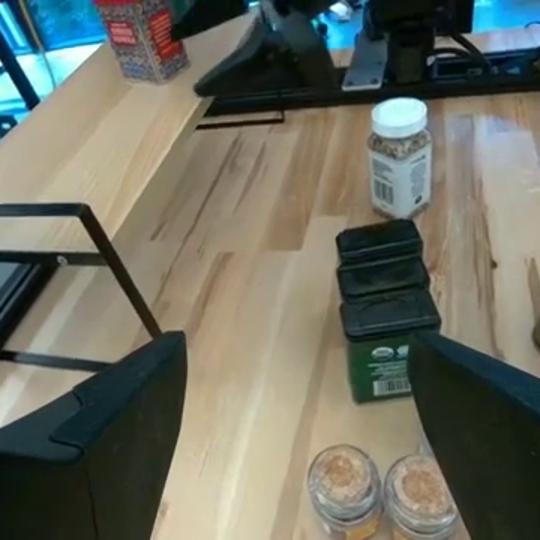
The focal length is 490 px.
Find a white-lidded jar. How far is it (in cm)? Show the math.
Position in the image: (398, 150)
Edges: (369, 158), (431, 158)
Apparent span = 431 − 369 = 62 px
Actual span ≈ 5.2 cm
Depth = focal length × actual span / apparent span = 490 × 5.2 / 62 = 41.1 cm
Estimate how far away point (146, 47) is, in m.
0.447
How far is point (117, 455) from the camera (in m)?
0.068
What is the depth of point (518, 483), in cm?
6.9
